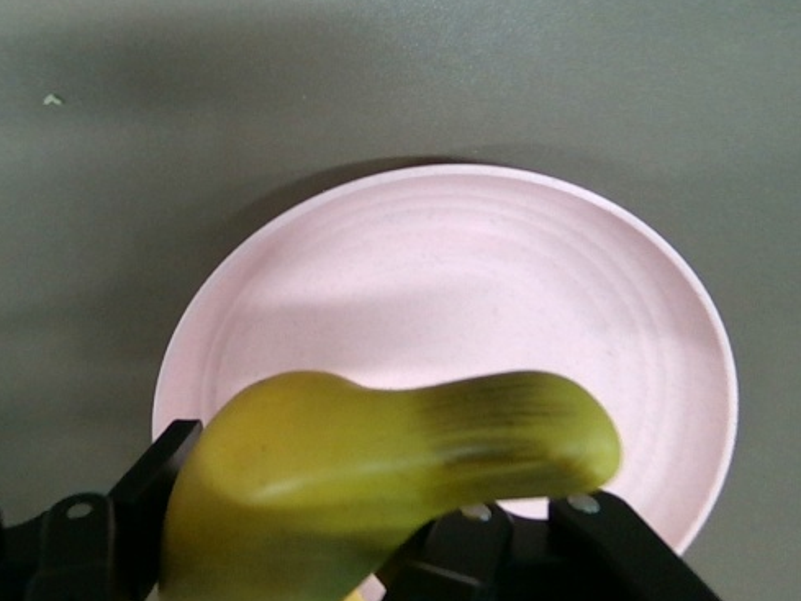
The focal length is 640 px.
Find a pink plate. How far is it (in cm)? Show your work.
Position in the image: (469, 298)
Edge pixels: (212, 275), (738, 391)
Apparent size = √((738 − 212)² + (391 − 275)²) = 539 px
True size ≈ 17.5 cm
Distance = focal length × true size ÷ apparent size = 640 × 17.5 ÷ 539 = 20.8 cm
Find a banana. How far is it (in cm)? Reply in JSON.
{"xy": [402, 454], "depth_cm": 10.7}
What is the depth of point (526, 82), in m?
0.21
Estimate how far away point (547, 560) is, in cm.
9.8
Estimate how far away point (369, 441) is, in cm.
10.9
